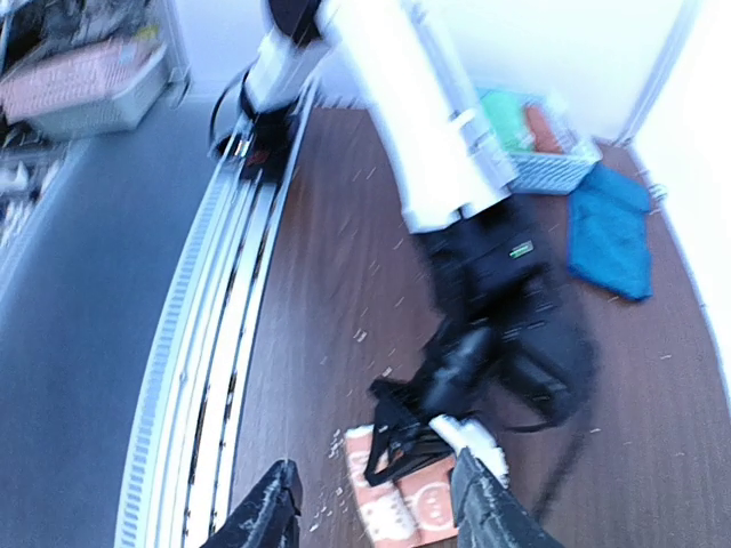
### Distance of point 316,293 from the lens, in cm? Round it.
approx. 47 centimetres

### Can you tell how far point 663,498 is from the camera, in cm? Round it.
approx. 33 centimetres

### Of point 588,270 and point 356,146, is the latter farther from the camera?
yes

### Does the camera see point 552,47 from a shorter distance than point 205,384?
no

